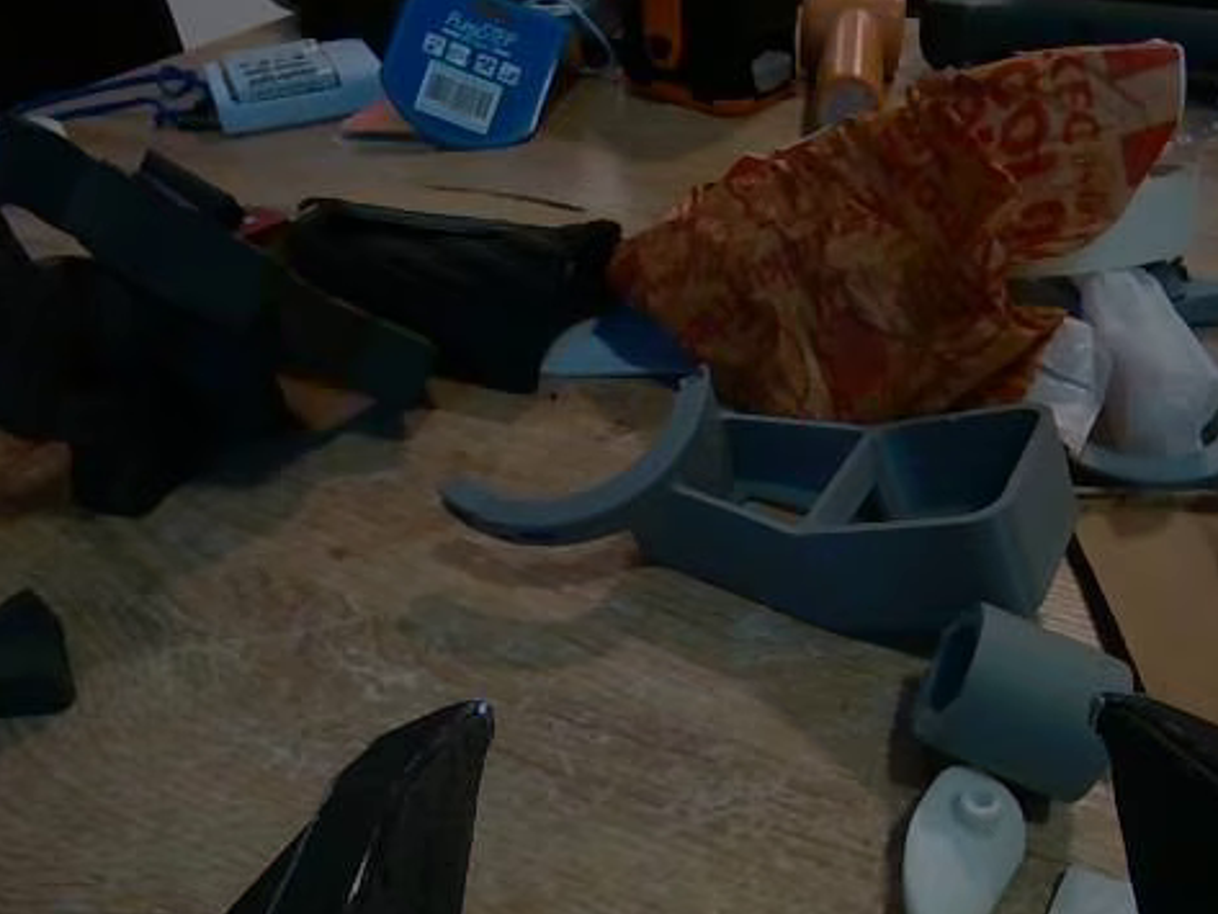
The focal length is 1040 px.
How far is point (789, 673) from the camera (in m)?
0.210
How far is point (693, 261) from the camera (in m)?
0.281
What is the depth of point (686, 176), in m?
0.432
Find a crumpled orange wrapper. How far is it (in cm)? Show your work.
Position in the image: (923, 222)
Opposite edges: (699, 359), (1163, 153)
Size in the image = √((1163 - 699)² + (359 - 153)²) = 508 px
Actual size ≈ 12.5 cm
Distance from the camera = focal length × actual size / size in the image = 1040 × 12.5 / 508 = 25.6 cm
